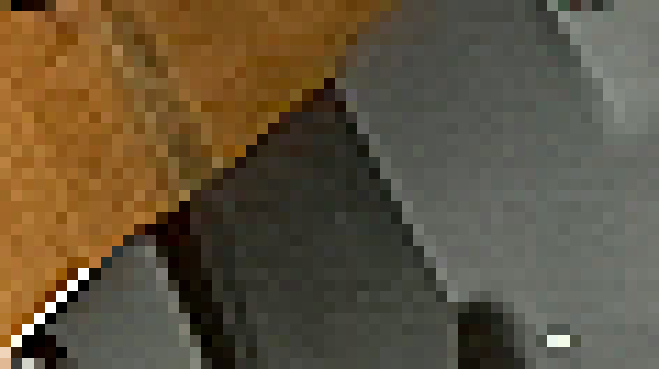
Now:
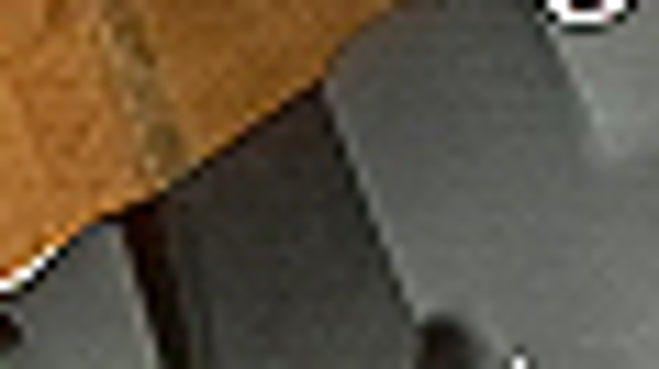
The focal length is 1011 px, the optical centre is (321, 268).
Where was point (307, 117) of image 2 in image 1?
[323, 115]
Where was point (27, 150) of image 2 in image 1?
[50, 169]
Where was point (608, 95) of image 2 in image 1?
[618, 69]
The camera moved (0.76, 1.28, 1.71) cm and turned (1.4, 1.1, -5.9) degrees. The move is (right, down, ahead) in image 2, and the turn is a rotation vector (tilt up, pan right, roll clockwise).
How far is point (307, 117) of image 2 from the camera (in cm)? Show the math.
In image 1: (323, 115)
Lens distortion: small
Corrected for the turn = (323, 115) rotated by (-1.4, -1.1, 5.9) degrees = (318, 140)
Shift in y = 140 − 117 = 23 px
Pixels from centre = 140 − 268 = -128 px
Depth = (focal length × move down − pixels from centre × move ahead) / shift = (1011 × 1.28 − (-128) × 1.71) / 23 = (1294.08 − (-218.88)) / 23 = 1512.96 / 23 = 65.8 cm
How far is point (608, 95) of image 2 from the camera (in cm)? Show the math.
In image 1: (618, 69)
Lens distortion: small
Corrected for the turn = (618, 69) rotated by (-1.4, -1.1, 5.9) degrees = (613, 126)
Shift in y = 126 − 95 = 31 px
Pixels from centre = 126 − 268 = -142 px
Depth = (focal length × move down − pixels from centre × move ahead) / shift = (1011 × 1.28 − (-142) × 1.71) / 31 = (1294.08 − (-242.82)) / 31 = 1536.9 / 31 = 49.6 cm
